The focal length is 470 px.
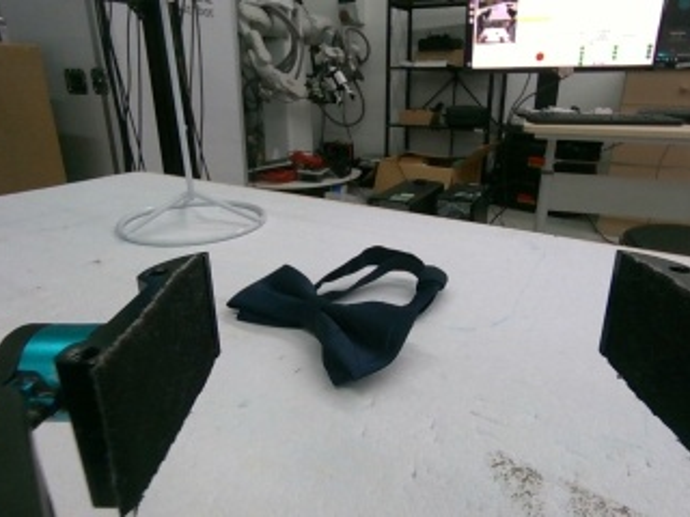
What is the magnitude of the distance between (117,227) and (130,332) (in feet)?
1.343

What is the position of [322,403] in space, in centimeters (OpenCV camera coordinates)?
(-1.0, 6.3, 20.5)

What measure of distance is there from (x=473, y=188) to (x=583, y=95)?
4.287 ft

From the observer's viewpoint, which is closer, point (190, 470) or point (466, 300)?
point (190, 470)

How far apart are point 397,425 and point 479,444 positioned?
33 millimetres

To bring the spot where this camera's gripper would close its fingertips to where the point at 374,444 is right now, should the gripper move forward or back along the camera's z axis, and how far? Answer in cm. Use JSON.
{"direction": "forward", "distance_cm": 6.9}

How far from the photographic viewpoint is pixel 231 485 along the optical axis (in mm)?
164

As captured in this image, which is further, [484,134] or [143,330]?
[484,134]

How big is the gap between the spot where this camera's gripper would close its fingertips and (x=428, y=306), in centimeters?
18.0

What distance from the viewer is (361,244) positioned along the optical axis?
394mm

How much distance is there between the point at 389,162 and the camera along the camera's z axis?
110.99 inches

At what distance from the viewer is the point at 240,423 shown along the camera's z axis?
0.194 meters

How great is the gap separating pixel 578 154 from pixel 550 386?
2487 millimetres

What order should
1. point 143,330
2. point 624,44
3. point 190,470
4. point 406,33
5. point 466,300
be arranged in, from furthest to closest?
point 406,33, point 624,44, point 466,300, point 190,470, point 143,330

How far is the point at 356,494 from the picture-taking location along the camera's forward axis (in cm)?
16.0

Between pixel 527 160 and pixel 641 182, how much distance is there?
44.15 inches

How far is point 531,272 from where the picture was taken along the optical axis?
0.334 metres

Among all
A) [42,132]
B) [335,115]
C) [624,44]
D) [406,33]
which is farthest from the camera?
[335,115]

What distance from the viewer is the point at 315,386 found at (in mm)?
216

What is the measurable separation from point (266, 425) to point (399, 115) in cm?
322.7

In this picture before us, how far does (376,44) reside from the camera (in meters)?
3.266

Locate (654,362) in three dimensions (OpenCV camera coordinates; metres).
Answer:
(0.055, 0.019, 0.082)

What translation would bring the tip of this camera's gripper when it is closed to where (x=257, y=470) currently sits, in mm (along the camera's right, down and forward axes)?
(-44, 71, 59)

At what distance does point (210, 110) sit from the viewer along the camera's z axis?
247.2cm

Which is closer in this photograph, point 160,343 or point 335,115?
point 160,343

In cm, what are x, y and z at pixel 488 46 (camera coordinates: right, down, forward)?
(49.6, -73.5, 159.7)

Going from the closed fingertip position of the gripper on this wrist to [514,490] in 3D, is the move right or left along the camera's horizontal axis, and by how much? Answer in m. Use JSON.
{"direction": "right", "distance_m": 0.046}
